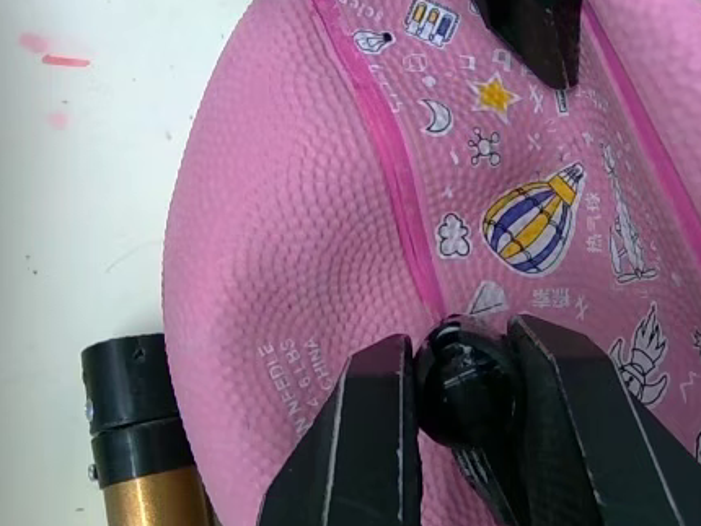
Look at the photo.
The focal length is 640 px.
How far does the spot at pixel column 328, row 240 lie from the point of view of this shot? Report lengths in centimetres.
Roughly 12 centimetres from the viewpoint.
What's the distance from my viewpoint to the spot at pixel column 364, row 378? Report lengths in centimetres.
Around 8 centimetres.
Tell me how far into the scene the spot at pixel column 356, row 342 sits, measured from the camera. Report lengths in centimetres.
It's about 12 centimetres away.
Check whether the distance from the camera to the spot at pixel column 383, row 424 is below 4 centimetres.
nope
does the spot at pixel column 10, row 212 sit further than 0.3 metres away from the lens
nope
